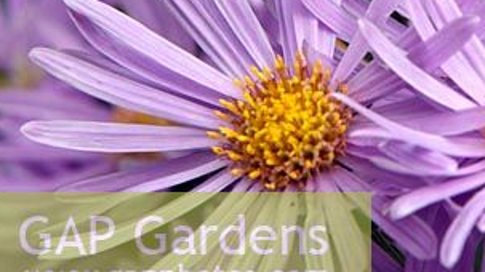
Input: How far is the flower disc floret at (284, 125) from where the picture was taken?
A) 9 cm
B) 14 cm
C) 36 cm
D) 23 cm
Output: D
Input: how far away is the spot at (266, 36) from the camera in this shot
A) 24 cm
B) 12 cm
C) 17 cm
D) 33 cm
Output: A
Input: please estimate depth for the spot at (285, 232)
A) 22 cm
B) 61 cm
C) 101 cm
D) 37 cm
Output: A
